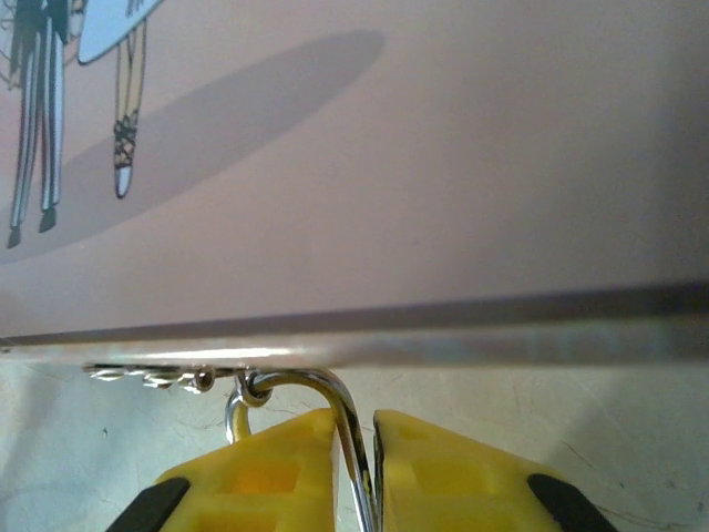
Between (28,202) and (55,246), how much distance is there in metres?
0.016

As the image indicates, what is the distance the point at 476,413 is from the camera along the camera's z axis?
10.9cm

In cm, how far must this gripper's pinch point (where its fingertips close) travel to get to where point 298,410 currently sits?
5.6

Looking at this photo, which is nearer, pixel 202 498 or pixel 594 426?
pixel 202 498

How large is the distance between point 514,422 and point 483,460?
39mm

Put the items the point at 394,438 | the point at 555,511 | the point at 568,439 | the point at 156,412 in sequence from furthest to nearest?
1. the point at 156,412
2. the point at 568,439
3. the point at 394,438
4. the point at 555,511

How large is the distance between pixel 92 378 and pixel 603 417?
24.0cm

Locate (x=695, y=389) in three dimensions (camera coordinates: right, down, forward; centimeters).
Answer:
(6.8, 2.4, 8.4)

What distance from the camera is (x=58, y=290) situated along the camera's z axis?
6.1cm

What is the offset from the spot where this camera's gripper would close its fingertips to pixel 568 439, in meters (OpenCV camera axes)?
(0.048, 0.003, 0.004)

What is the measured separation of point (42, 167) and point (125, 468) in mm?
185

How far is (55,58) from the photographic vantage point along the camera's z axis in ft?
0.231

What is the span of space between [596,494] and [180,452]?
0.155 m

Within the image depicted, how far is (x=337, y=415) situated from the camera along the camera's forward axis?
86 mm

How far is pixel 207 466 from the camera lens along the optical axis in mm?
68

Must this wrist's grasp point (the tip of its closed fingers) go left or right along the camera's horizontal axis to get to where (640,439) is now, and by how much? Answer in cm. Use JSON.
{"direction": "right", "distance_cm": 5.8}

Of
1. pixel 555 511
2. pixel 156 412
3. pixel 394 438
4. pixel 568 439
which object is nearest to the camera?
pixel 555 511

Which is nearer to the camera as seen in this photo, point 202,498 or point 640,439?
point 202,498

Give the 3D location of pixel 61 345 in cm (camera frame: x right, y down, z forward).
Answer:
(-3.9, 1.1, 5.9)

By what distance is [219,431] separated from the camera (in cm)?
16.7

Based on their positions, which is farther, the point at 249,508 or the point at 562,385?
the point at 562,385

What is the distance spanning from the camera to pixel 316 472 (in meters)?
0.065

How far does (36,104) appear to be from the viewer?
2.93 inches

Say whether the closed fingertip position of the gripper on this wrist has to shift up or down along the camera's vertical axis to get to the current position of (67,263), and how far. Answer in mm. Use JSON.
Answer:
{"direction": "up", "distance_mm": 36}

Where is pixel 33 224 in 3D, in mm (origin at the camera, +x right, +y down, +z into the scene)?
(-51, -7, 69)

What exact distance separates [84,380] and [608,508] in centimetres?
25.0

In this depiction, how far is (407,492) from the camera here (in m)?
0.061
